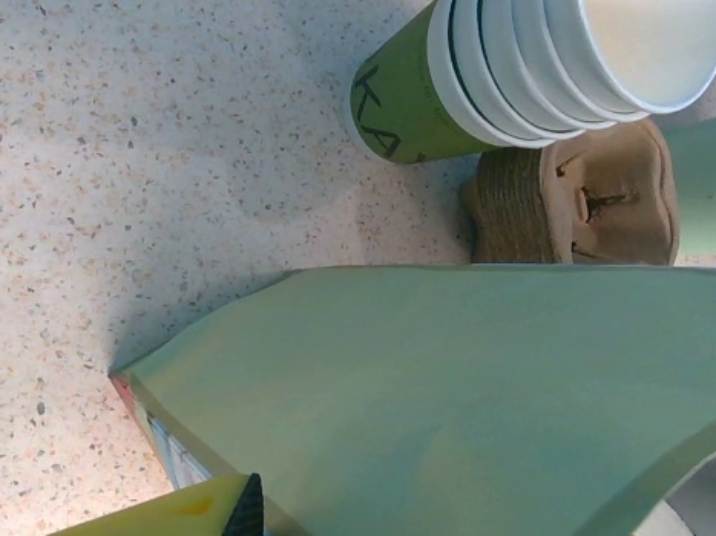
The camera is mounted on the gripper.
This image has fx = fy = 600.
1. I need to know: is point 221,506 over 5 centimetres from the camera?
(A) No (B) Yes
B
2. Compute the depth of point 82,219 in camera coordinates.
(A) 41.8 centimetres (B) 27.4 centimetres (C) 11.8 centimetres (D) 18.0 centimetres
B
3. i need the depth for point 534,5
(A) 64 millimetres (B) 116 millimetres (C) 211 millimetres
C
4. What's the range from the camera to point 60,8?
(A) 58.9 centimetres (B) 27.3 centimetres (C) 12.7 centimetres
B
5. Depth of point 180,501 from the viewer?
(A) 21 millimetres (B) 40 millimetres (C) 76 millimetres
C
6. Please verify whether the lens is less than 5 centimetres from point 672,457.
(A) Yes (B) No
B
